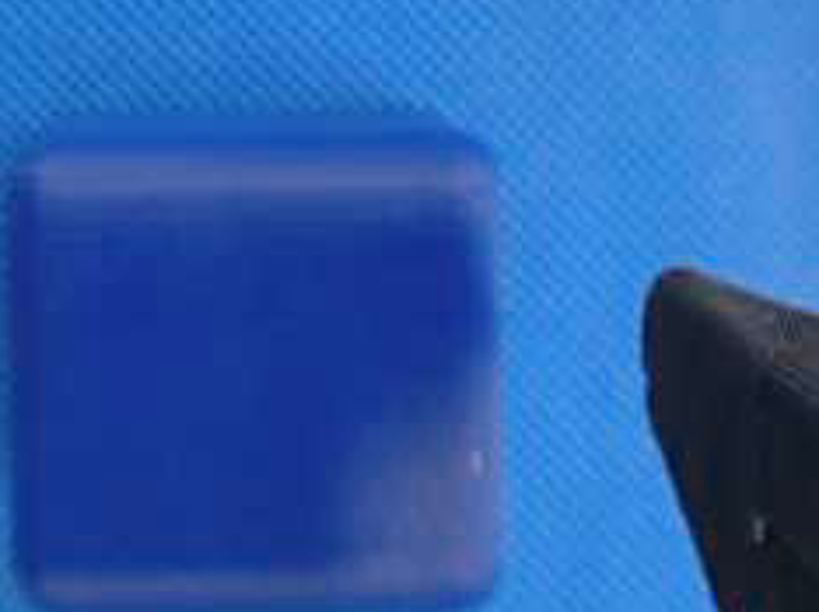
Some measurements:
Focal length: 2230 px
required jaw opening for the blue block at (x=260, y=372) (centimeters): 4.0
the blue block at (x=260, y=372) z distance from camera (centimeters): 18.2
